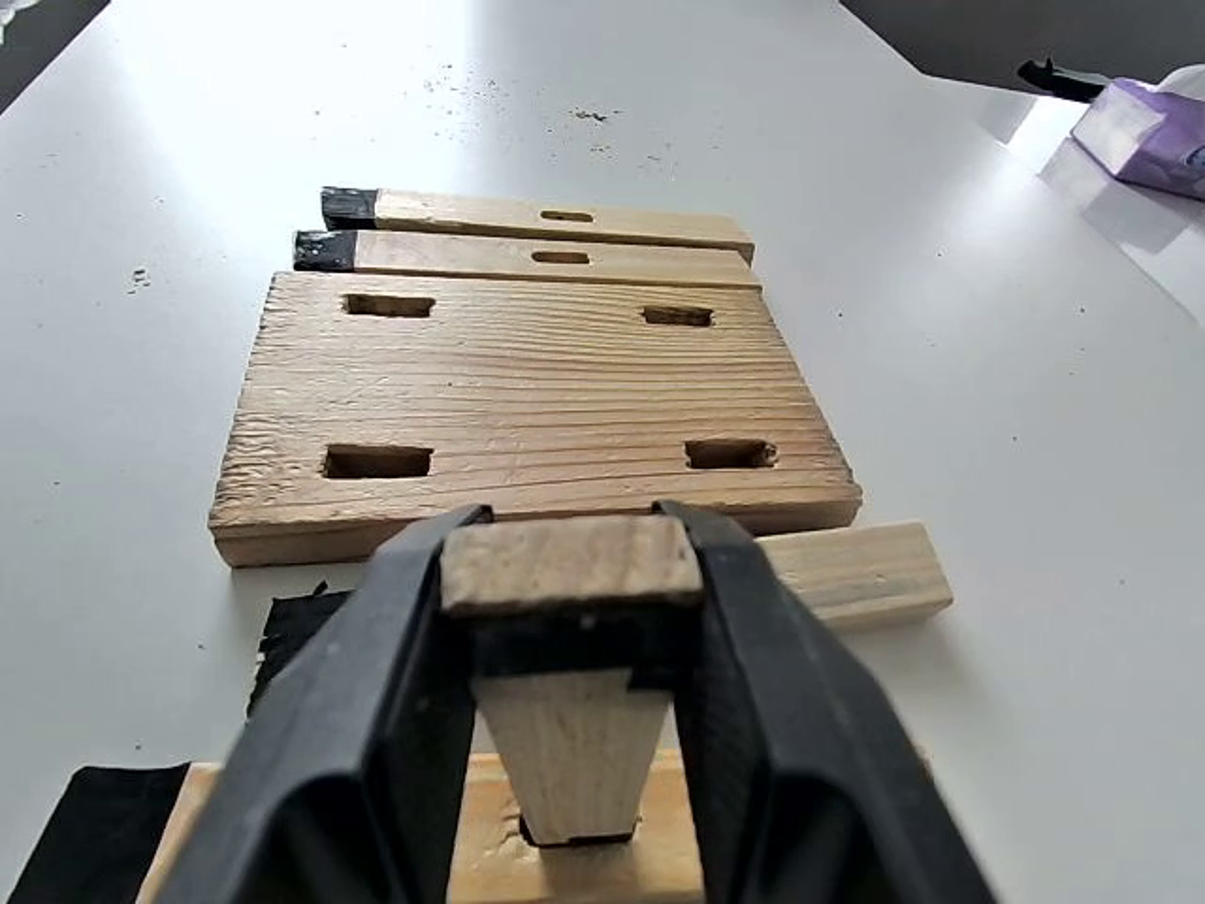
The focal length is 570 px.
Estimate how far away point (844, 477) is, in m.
0.23
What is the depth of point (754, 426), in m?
0.24
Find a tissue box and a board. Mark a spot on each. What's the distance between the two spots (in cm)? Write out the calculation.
Tissue box: at (1143, 132), depth ≈ 50.8 cm
Board: at (403, 400), depth ≈ 22.1 cm
Gap in the image plane ≈ 64.5 cm
Depth gap = 50.8 - 22.1 = 28.7 cm
Distance = √(gap in the image plane² + depth gap²) = √(64.5² + 28.7²) = 70.6 cm
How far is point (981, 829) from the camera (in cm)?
18.4
